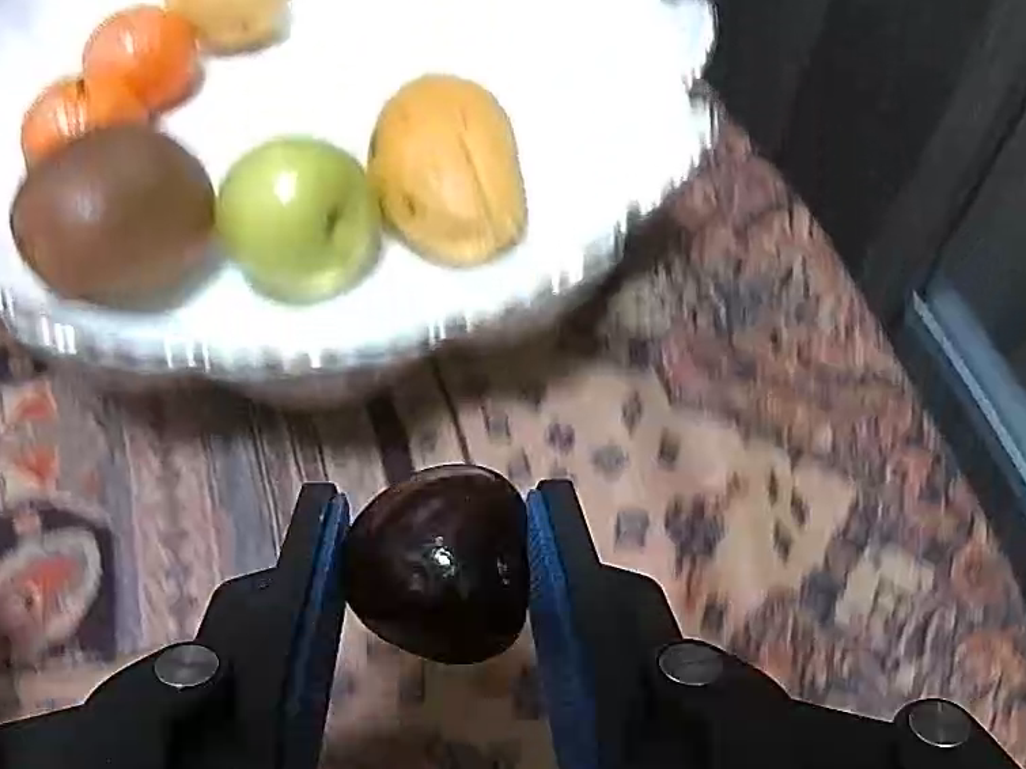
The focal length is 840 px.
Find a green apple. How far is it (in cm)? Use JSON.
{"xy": [299, 216], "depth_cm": 23.5}
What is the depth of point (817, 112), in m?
0.391
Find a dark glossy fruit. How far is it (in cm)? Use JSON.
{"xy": [439, 563], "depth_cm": 10.2}
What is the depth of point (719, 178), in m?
0.304
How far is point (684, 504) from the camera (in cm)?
21.5
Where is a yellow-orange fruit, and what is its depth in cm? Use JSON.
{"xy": [450, 169], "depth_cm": 25.4}
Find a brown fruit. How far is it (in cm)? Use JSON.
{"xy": [112, 213], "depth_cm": 22.5}
